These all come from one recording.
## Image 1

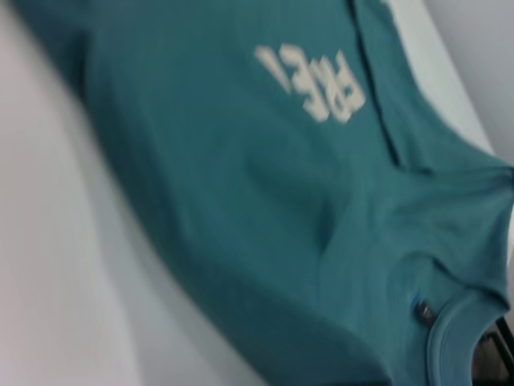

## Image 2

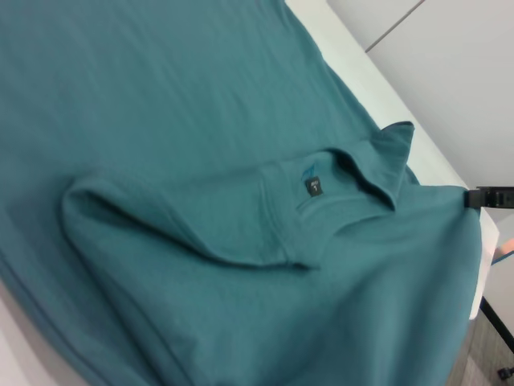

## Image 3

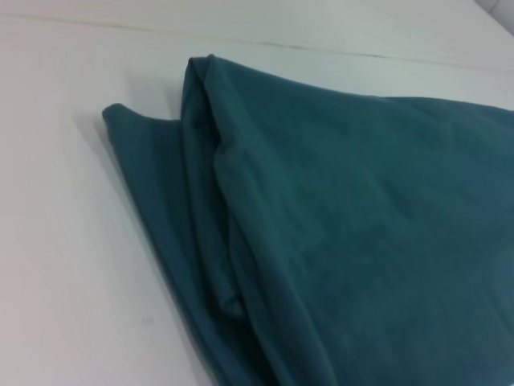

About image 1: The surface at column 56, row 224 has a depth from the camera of 6.3 inches.
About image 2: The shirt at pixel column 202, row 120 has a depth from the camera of 13.3 inches.
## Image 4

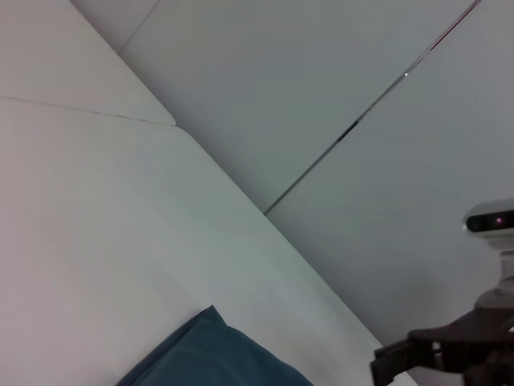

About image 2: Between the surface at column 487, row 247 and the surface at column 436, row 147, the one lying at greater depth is the surface at column 436, row 147.
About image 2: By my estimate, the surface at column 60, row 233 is 8.2 inches from the camera.
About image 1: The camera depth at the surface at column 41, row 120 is 6.7 inches.
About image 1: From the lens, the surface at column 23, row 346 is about 5.5 inches away.
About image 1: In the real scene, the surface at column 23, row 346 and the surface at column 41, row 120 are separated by 3.0 inches, point to point.
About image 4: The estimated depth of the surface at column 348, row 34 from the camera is 29.5 inches.
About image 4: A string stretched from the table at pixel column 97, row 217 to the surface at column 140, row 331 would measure 4.7 inches.
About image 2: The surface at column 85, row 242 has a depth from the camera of 8.2 inches.
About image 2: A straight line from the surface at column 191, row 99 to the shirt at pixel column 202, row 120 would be 0.8 inches long.
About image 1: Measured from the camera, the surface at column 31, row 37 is 7.1 inches away.
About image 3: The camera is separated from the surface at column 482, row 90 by 23.8 inches.
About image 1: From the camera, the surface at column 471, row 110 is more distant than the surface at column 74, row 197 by 24.9 inches.
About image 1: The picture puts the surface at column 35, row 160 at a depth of 6.4 inches.
